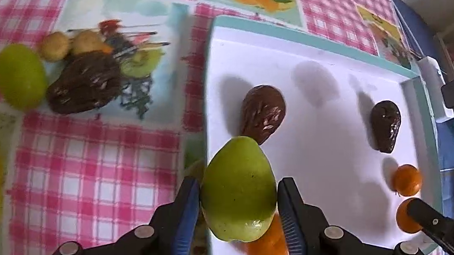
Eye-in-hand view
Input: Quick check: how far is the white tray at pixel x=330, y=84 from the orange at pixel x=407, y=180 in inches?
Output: roughly 5.4 in
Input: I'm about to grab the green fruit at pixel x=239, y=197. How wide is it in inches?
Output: roughly 1.3 in
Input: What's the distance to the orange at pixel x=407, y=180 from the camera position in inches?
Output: roughly 8.9 in
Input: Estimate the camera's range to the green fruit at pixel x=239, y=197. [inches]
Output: roughly 4.1 in
